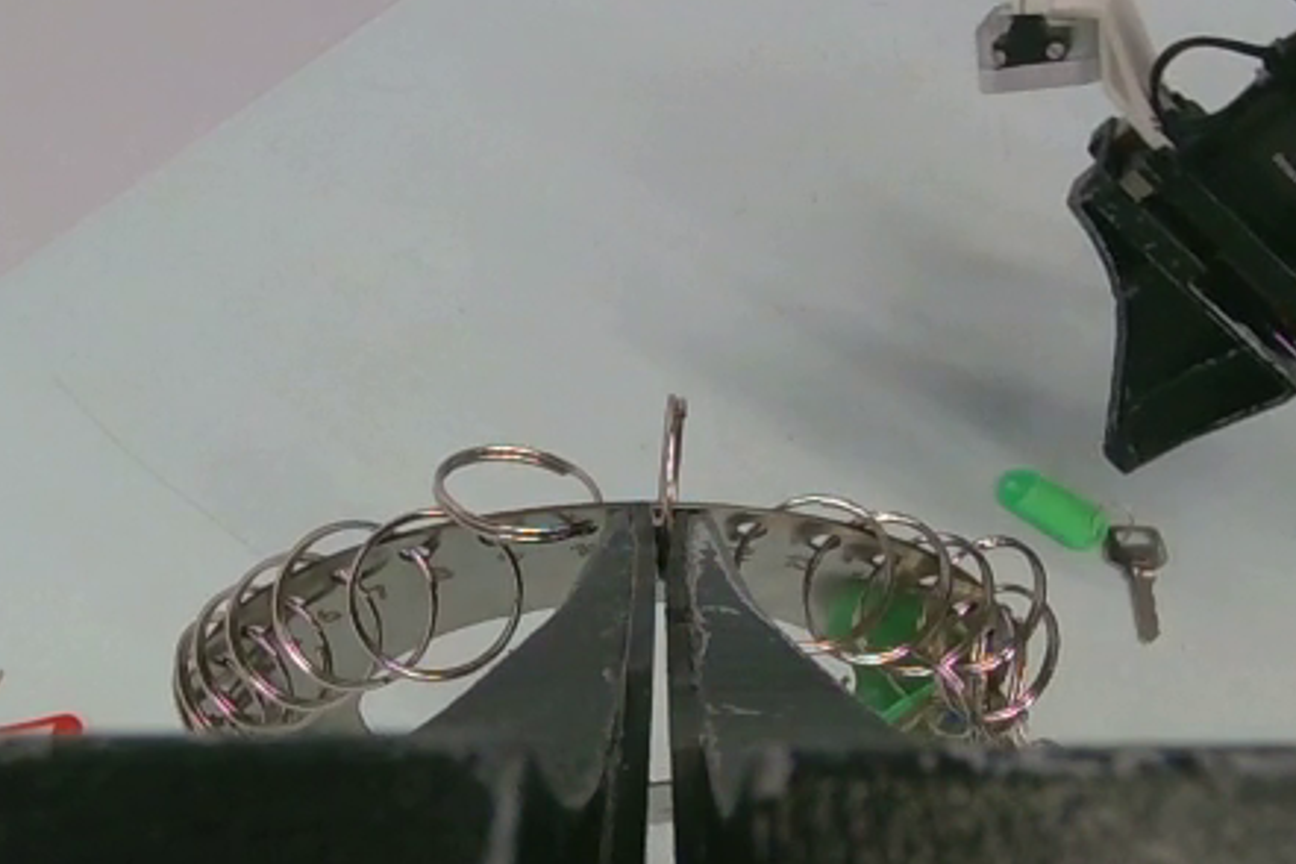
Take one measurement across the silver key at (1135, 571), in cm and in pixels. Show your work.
Real size: about 4.1 cm
Edges: (1135, 527), (1135, 624)
Size in the image = 624 - 527 = 97 px
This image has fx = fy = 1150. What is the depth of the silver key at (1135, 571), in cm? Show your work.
Depth = focal length * real size / size in the image = 1150 * 4.1 / 97 = 48.6 cm
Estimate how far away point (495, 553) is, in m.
0.180
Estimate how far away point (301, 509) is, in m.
0.525
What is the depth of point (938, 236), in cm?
59.0
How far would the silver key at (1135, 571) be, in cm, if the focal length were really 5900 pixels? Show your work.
Depth = focal length * real size / size in the image = 5900 * 4.1 / 97 = 249.4 cm
